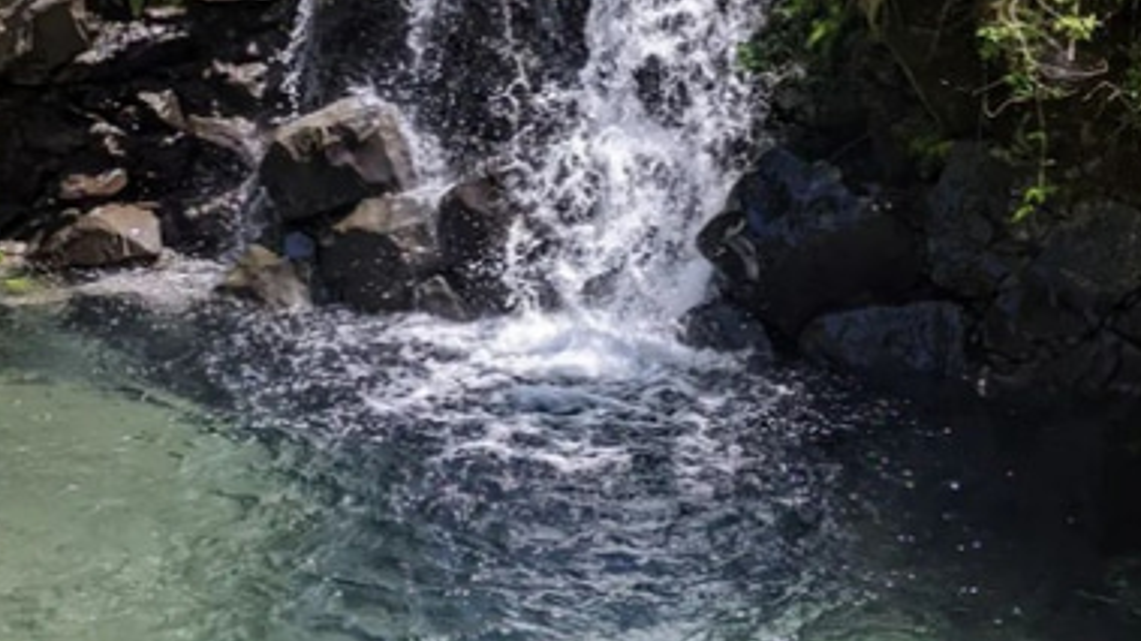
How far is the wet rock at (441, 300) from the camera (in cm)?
896.1
